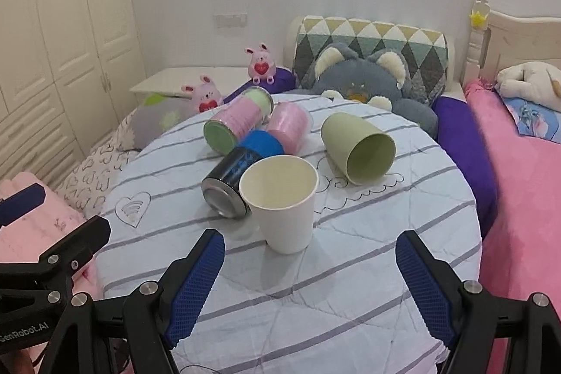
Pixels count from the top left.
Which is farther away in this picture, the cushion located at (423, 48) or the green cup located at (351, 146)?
the cushion

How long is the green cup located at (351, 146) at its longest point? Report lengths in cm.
11.5 cm

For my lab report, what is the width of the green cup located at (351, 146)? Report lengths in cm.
7.2 cm

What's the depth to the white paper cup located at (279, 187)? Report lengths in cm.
27.5 cm

